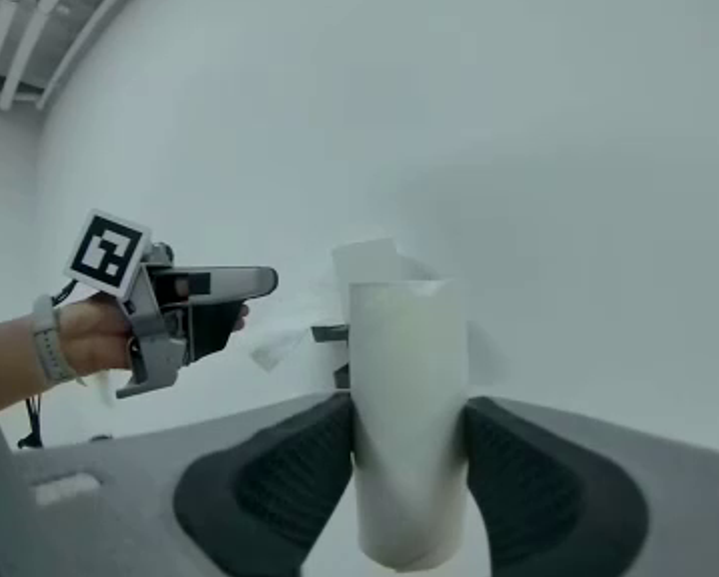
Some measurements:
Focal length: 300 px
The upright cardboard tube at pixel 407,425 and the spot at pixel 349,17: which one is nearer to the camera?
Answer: upright cardboard tube at pixel 407,425
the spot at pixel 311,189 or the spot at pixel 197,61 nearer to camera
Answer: spot at pixel 311,189
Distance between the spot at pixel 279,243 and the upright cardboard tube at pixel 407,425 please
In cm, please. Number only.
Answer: 45.0
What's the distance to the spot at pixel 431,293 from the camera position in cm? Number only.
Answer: 9.6
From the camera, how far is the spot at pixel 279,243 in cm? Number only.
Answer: 50.8
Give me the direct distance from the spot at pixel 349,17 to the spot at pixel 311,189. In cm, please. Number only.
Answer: 32.7
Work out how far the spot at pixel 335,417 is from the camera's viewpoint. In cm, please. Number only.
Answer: 10.4
